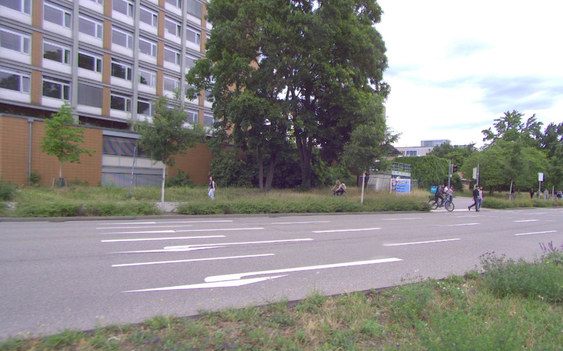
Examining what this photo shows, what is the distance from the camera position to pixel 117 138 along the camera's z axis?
97.5 ft

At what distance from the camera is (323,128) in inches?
1230

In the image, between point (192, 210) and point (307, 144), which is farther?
point (307, 144)

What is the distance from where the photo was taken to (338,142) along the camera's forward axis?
2662 centimetres

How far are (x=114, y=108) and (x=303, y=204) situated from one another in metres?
32.7

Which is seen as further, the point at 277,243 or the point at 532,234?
the point at 532,234

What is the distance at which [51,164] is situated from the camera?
2601cm

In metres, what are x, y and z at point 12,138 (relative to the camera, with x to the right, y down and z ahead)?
(-17.98, -2.34, 24.26)

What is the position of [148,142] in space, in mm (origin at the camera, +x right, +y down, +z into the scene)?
(-5387, -1284, 14696)

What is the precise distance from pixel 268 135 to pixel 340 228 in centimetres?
1289

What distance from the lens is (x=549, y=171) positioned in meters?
39.0

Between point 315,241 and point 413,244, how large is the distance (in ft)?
7.88

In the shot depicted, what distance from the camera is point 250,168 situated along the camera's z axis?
128 feet

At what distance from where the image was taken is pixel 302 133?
2727 centimetres

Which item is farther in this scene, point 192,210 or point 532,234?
point 192,210

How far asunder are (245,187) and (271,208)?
54.2 ft

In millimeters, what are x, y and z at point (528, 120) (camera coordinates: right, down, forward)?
(44260, -9483, 64388)

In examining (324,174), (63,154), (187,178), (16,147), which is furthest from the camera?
(324,174)

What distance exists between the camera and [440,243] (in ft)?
29.4

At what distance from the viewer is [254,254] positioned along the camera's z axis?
7157 mm

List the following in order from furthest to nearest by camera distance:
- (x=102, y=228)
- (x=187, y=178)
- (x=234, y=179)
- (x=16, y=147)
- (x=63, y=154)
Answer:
(x=234, y=179)
(x=187, y=178)
(x=16, y=147)
(x=63, y=154)
(x=102, y=228)

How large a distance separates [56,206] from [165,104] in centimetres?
580

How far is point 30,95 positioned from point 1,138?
14.1 meters
